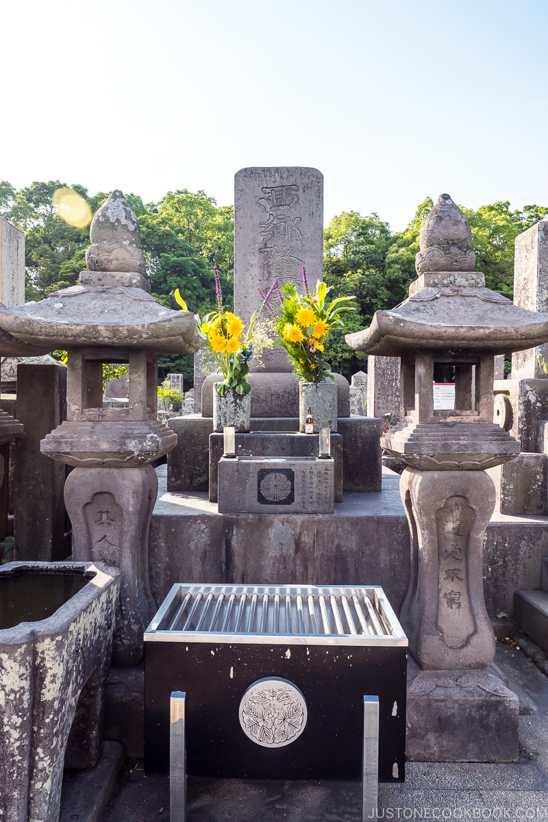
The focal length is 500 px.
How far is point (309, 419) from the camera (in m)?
4.578
